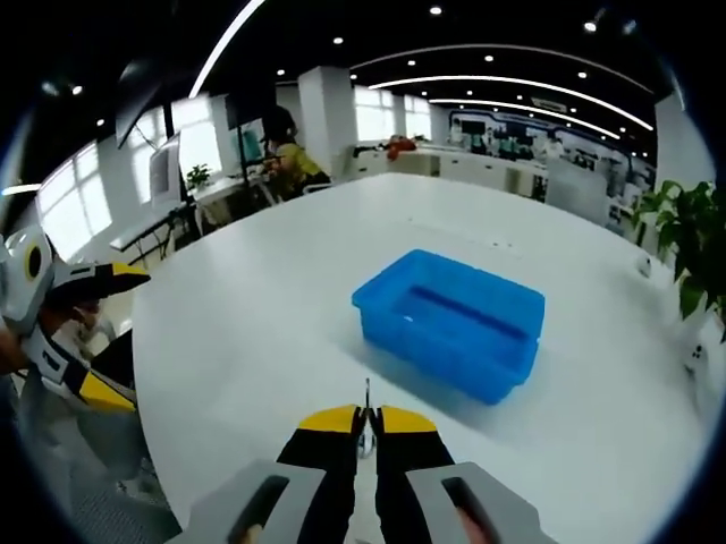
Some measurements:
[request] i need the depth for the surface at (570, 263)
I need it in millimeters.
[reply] Around 345 millimeters.
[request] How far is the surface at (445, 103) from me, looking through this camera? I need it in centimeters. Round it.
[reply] Around 458 centimeters.
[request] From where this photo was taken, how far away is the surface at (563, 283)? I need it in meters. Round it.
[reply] Around 0.30 meters.
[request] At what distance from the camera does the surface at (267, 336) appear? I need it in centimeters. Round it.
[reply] Around 26 centimeters.
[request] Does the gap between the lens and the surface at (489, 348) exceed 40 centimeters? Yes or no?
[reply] No.
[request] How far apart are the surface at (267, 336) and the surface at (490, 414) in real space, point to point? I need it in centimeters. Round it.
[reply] Around 25 centimeters.
